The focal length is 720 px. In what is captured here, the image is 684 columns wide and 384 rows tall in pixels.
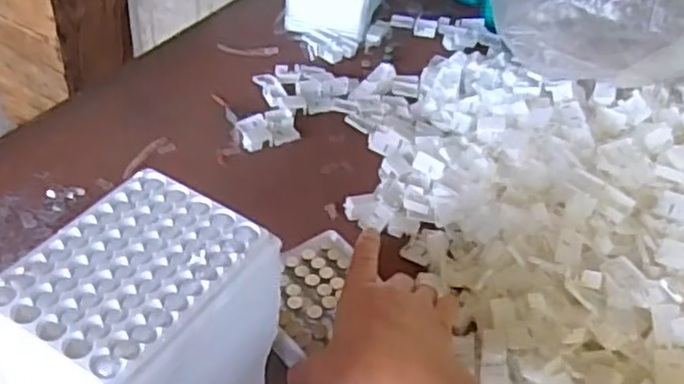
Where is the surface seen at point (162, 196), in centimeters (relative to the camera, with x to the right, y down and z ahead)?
(-9.9, 0.3, 39.5)

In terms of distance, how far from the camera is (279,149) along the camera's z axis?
69.9cm

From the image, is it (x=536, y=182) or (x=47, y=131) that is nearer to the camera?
(x=536, y=182)

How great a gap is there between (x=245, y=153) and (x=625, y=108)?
33.5 cm

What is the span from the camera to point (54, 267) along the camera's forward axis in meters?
0.346

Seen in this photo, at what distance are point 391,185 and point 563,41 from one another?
18.5 cm

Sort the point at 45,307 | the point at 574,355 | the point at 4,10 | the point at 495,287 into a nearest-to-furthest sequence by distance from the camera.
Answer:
the point at 45,307, the point at 574,355, the point at 495,287, the point at 4,10

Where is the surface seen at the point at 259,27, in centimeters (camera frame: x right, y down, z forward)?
(-9.7, -19.0, 85.7)

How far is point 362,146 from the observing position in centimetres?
70.7

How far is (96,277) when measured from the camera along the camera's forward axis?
34.7 centimetres

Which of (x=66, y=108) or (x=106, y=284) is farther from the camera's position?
(x=66, y=108)

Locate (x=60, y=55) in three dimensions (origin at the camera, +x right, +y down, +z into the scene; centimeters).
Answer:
(-52.3, -25.1, 134.9)

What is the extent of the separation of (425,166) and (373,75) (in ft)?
0.604

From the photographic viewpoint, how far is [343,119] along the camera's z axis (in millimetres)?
732

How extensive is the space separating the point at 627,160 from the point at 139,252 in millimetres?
378

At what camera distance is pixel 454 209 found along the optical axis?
58.7 centimetres

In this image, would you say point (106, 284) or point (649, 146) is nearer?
point (106, 284)

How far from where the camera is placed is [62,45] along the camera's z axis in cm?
133.8

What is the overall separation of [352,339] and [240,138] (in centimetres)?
31.7

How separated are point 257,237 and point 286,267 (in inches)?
6.24

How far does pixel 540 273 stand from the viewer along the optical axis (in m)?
0.539

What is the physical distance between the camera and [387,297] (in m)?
0.462

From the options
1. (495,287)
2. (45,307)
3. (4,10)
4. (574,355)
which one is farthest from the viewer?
(4,10)
